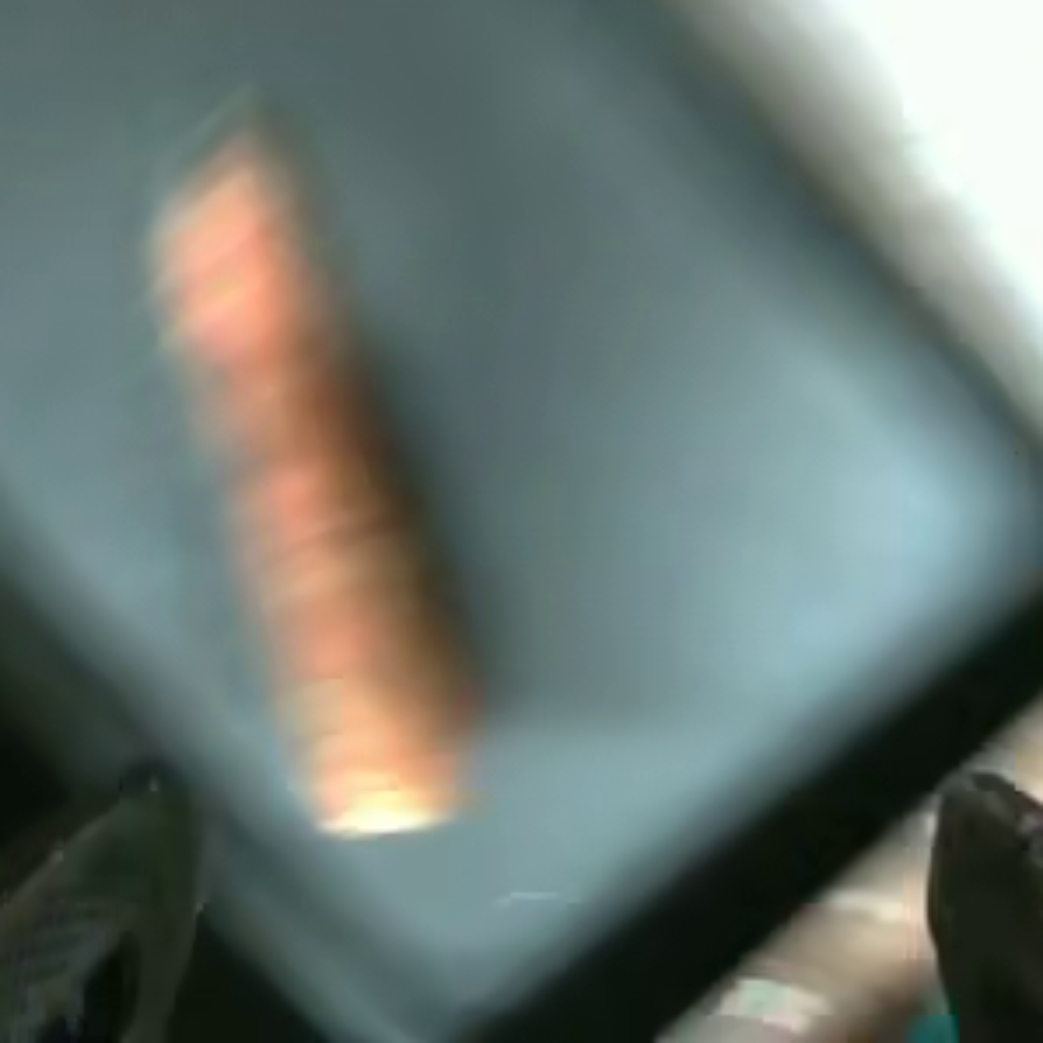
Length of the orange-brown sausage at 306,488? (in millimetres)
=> about 129 millimetres
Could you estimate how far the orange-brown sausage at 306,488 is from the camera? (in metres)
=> about 0.198 metres
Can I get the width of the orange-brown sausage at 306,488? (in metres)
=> about 0.033 metres
